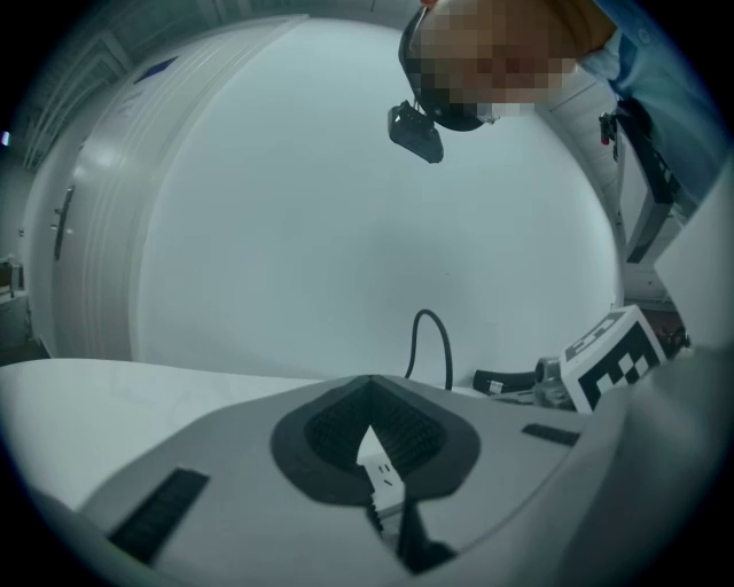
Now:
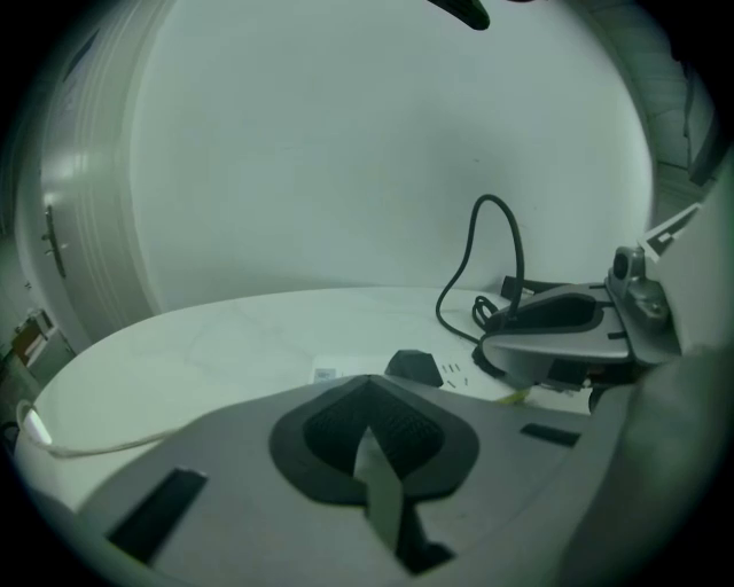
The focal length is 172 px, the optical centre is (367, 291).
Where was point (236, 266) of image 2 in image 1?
[226, 323]
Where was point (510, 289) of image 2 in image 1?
[478, 379]
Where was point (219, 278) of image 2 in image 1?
[208, 328]
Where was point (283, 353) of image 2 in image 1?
hidden
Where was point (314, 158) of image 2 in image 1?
[313, 252]
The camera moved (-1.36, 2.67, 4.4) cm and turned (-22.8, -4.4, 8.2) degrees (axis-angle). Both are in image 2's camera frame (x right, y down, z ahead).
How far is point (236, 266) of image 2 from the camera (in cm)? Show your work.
In image 1: (226, 323)
Lens distortion: too large to triangulate
Depth ~ 26.7 cm
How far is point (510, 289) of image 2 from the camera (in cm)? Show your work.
In image 1: (478, 379)
Lens distortion: too large to triangulate
Depth ~ 31.0 cm
